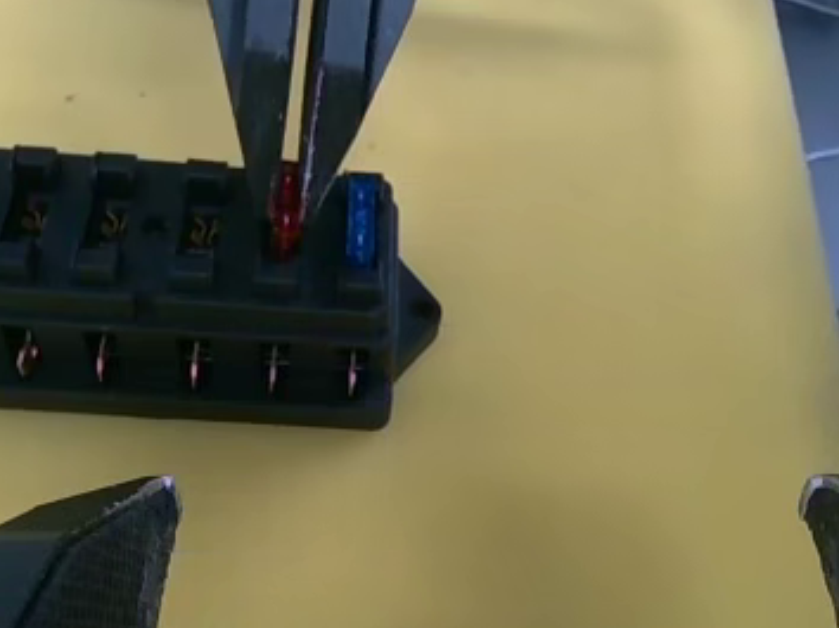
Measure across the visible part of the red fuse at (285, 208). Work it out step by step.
Real span ≈ 1.7 cm
Opposite edges: (285, 162), (285, 259)
Span in pixels = 259 − 162 = 97 px
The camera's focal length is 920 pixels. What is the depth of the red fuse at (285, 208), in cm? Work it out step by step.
Depth = focal length × real span / span in pixels = 920 × 1.7 / 97 = 16.1 cm
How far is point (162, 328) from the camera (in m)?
0.17
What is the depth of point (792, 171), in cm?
24.0
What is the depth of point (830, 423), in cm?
19.8
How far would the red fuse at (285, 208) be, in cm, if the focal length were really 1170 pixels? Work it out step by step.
Depth = focal length × real span / span in pixels = 1170 × 1.7 / 97 = 20.5 cm
